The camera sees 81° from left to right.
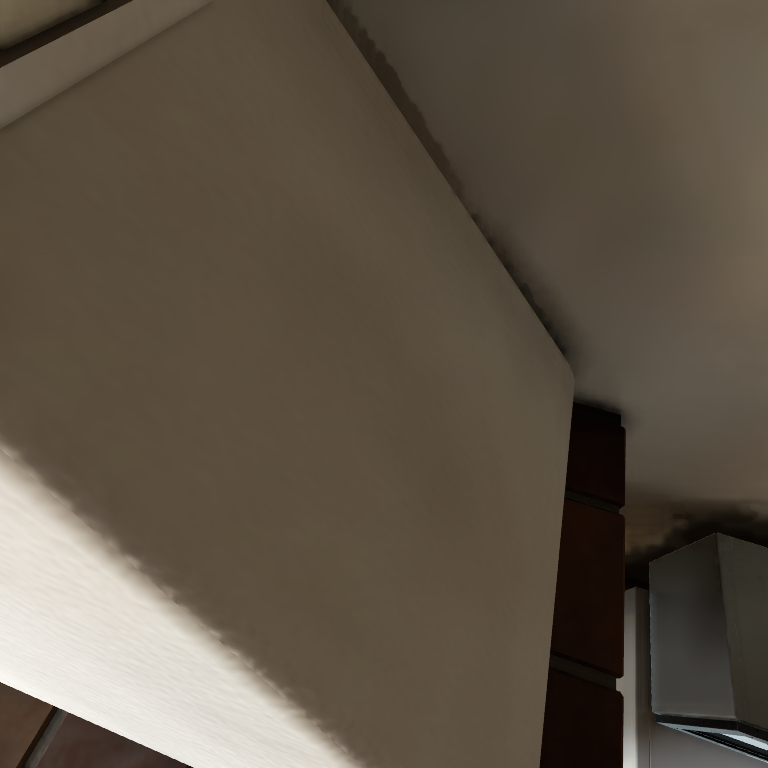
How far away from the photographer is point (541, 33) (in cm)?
38.7

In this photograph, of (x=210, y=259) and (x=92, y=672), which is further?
(x=92, y=672)

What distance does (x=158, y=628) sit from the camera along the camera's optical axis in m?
0.212

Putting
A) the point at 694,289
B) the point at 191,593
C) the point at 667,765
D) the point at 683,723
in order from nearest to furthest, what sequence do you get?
1. the point at 191,593
2. the point at 694,289
3. the point at 683,723
4. the point at 667,765

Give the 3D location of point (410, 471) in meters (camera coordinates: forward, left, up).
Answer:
(0.321, -0.019, -0.063)

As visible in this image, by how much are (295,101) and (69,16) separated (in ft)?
0.417

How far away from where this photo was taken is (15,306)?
160mm

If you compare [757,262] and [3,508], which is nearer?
[3,508]

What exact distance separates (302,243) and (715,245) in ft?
1.515

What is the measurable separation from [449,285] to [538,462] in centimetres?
23.2

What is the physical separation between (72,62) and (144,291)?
9.4cm

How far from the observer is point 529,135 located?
453mm

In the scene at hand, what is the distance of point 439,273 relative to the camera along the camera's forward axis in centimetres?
39.4

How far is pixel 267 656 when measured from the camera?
0.222 m

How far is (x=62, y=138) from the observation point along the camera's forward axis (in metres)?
0.179

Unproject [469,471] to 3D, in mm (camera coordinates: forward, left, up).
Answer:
(384, -73, -75)

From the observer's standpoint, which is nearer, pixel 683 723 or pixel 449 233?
pixel 449 233

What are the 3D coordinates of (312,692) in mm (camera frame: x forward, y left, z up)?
(237, 38, -163)

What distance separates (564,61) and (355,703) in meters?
0.519

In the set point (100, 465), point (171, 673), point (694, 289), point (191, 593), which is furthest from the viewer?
point (694, 289)

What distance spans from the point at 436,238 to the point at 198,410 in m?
0.273

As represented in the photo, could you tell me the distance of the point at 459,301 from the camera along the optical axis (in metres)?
0.414

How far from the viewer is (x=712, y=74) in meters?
0.373
